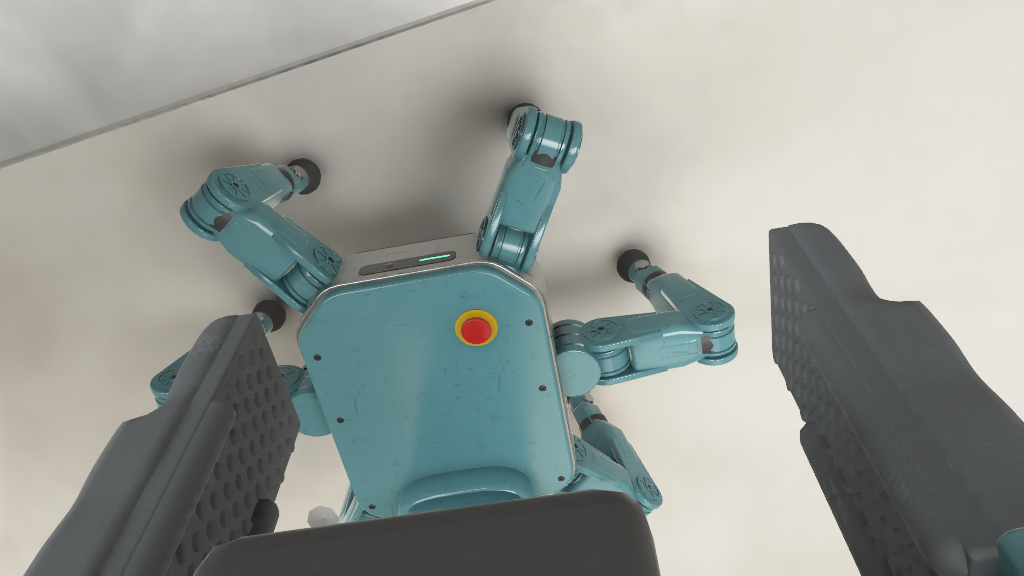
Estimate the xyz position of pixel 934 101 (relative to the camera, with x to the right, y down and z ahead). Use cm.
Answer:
(54.5, -24.0, 106.1)

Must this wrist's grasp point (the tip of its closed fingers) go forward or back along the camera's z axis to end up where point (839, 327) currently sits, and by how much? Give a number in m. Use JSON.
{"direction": "back", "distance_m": 0.040}

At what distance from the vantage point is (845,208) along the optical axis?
44.64 inches

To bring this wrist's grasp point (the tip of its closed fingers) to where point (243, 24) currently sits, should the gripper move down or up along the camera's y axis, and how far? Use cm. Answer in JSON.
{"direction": "up", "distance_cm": 6.5}

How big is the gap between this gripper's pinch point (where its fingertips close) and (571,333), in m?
0.822

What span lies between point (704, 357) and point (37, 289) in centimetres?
93.3

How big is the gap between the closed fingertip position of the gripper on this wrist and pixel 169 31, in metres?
0.100

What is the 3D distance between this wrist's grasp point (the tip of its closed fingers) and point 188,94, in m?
0.093

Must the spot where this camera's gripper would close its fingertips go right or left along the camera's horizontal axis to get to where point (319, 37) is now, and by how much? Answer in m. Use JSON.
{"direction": "left", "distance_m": 0.043}

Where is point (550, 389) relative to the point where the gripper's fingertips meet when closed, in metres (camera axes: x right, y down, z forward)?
(0.043, 0.109, 0.792)

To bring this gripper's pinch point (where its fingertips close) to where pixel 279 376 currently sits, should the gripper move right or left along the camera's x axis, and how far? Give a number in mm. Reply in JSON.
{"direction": "left", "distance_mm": 47}

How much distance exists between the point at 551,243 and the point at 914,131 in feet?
1.639

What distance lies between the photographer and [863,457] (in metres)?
0.111

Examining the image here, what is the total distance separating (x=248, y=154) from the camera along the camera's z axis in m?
1.082

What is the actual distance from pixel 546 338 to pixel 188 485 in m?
0.805

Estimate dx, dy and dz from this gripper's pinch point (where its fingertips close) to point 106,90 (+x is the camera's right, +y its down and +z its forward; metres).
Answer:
(-0.091, -0.052, 0.024)

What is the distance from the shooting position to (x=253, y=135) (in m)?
1.069

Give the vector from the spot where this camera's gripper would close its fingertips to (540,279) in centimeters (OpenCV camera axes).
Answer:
(3.1, -1.8, 76.9)

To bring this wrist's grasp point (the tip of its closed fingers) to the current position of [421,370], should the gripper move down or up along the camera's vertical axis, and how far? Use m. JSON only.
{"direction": "down", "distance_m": 0.085}

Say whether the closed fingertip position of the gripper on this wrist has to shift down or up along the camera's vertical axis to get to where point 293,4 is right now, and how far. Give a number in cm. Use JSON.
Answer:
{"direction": "up", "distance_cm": 6.9}
